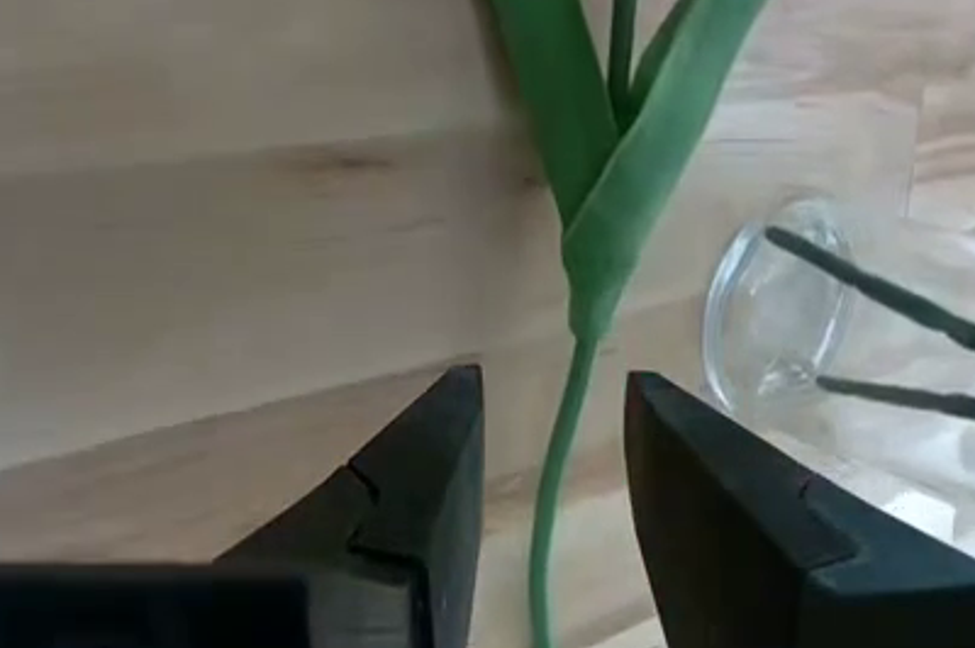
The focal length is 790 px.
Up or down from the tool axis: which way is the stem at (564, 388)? down
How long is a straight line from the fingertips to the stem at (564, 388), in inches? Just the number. 2.5
